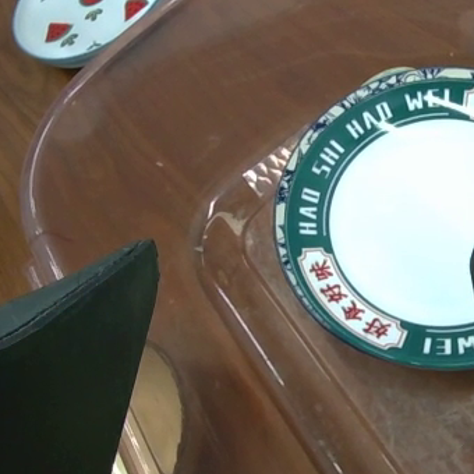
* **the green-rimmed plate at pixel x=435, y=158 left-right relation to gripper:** right
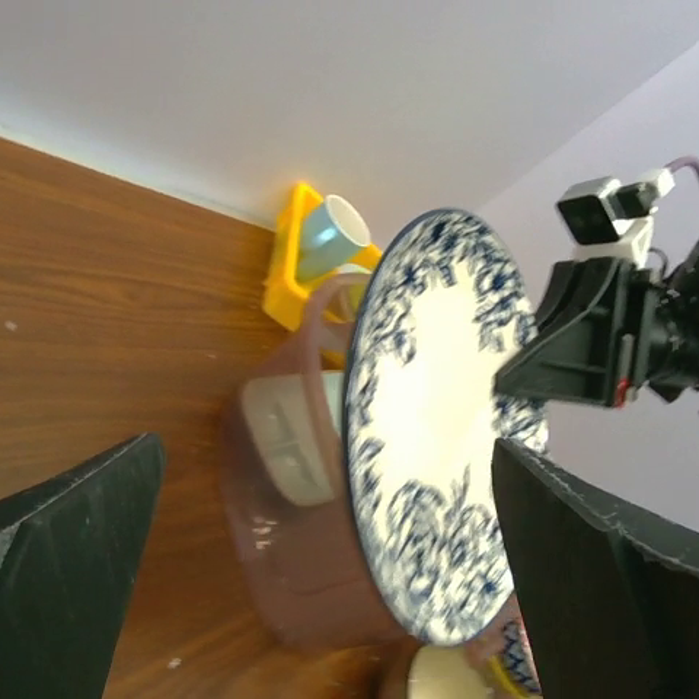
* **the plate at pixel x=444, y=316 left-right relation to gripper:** right
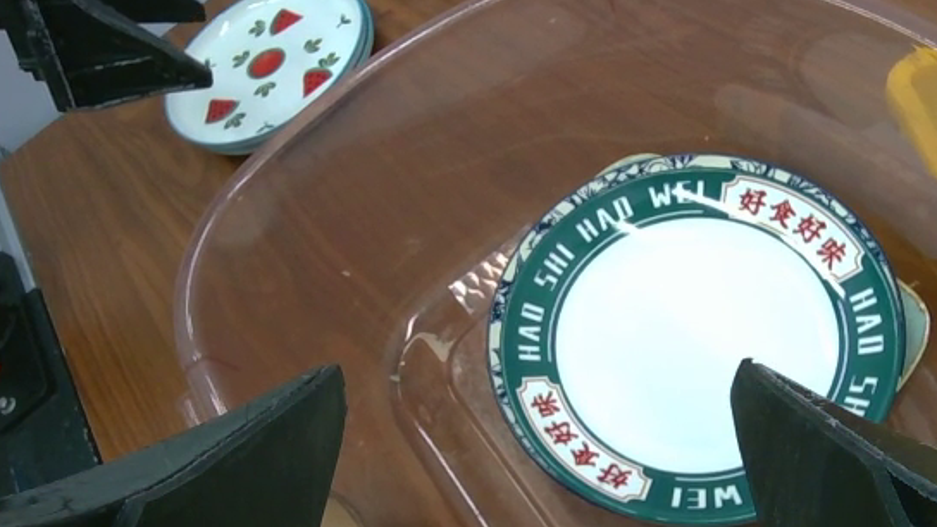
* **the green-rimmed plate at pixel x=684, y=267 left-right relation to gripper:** right
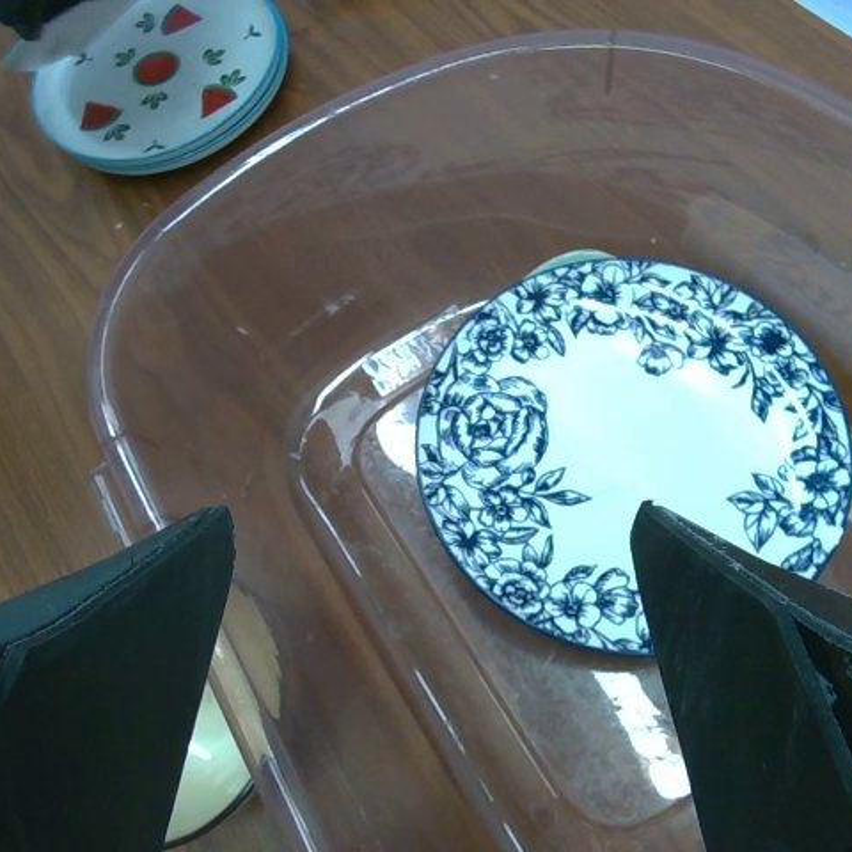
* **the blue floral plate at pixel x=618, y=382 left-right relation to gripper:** right
